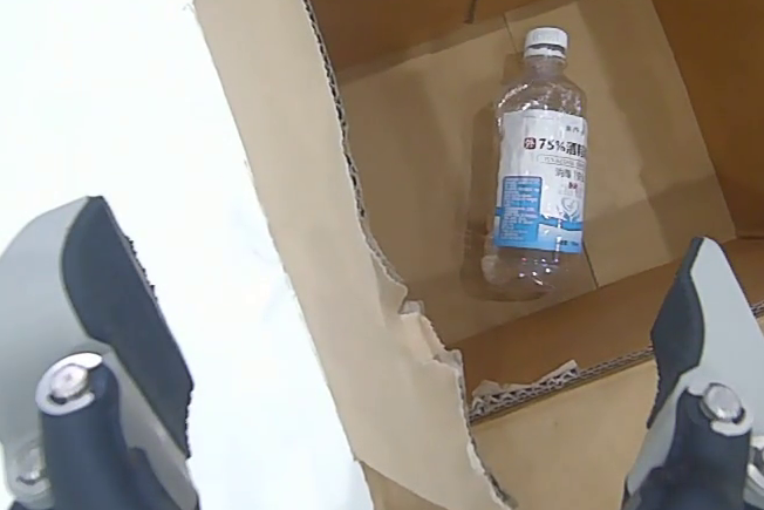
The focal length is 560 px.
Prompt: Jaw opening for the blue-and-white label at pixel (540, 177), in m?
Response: 0.055

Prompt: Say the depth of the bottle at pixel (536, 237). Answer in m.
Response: 0.354

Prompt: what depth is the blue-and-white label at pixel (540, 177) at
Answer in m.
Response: 0.357

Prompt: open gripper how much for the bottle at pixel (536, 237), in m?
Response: 0.055

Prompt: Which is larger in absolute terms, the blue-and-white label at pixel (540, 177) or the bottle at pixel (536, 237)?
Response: bottle

